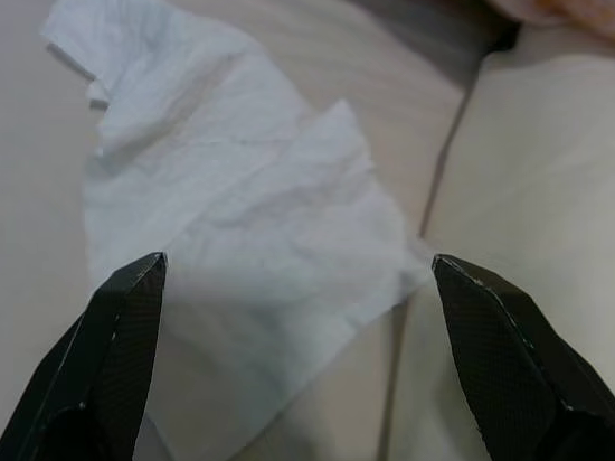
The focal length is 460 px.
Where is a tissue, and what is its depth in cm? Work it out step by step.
Location: (232, 215)
Endpoints: (88, 254), (358, 125)
Span in pixels = √((358 − 88)² + (254 − 125)²) = 299 px
Real span ≈ 9.2 cm
Distance from the camera = focal length × real span / span in pixels = 460 × 9.2 / 299 = 14.2 cm
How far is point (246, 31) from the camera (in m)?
0.205
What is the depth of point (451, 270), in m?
0.103
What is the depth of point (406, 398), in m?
0.112
